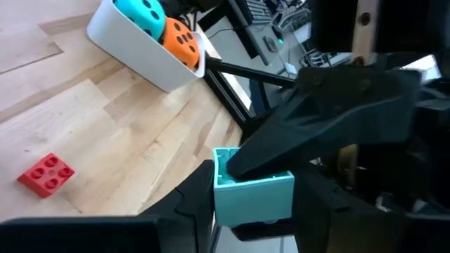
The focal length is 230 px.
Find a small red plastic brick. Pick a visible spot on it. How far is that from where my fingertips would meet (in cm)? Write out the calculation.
Where the fingertips would meet: at (248, 168), depth ≈ 11.0 cm
Small red plastic brick: at (50, 172), depth ≈ 23.0 cm
Ahead = object depth − fingertip depth = 23.0 − 11.0 = 12.0 cm
Right of the fingertips ≈ -19.0 cm
Down from the fingertips ≈ 2.6 cm
Straight-line distance = √(ahead² + right² + down²) = √(12.0² + (-19.0)² + 2.6²) = 22.6 cm
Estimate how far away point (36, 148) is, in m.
0.244
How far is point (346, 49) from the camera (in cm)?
12.8
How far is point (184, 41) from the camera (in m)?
0.419
